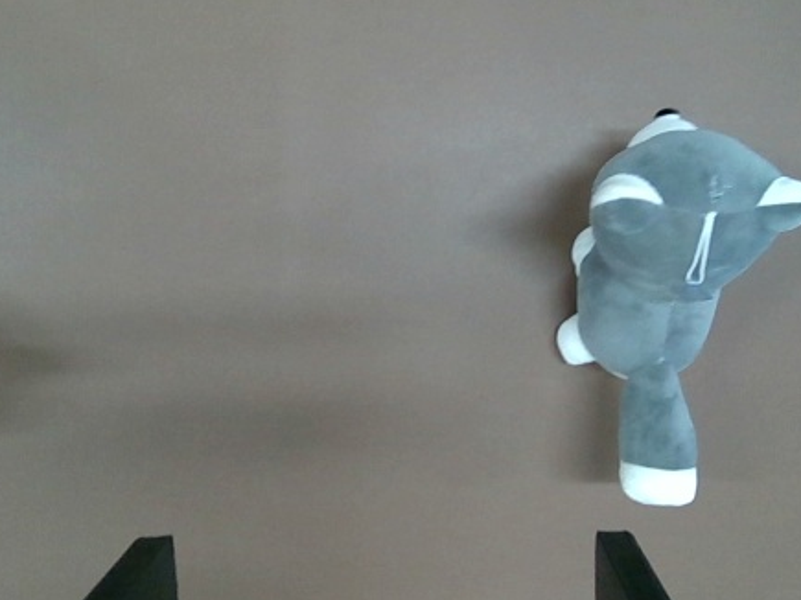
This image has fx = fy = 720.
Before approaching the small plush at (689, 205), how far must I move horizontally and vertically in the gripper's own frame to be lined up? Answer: Right: 16.6 centimeters; up: 7.7 centimeters.
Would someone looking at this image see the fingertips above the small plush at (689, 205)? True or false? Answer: False.
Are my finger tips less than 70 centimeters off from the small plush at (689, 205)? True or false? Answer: True.
